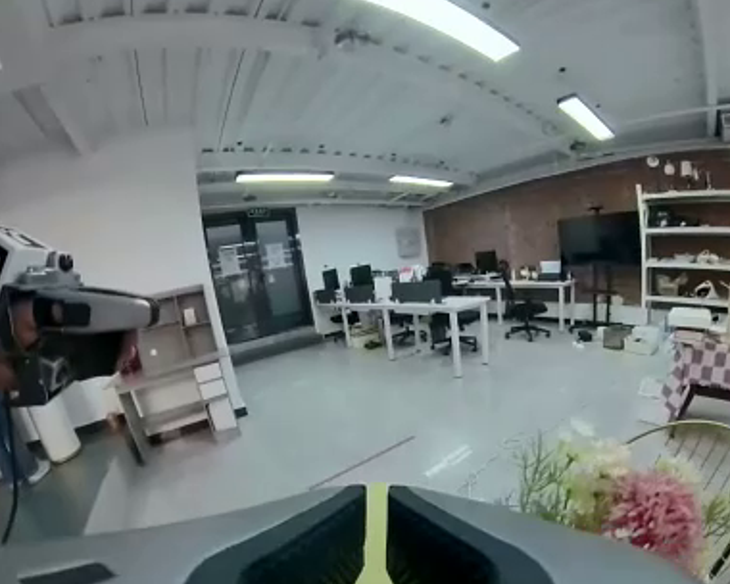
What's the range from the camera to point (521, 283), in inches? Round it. 182 inches
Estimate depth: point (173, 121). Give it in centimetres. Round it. 238 centimetres
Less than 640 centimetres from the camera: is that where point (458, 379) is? yes
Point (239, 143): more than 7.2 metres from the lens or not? no
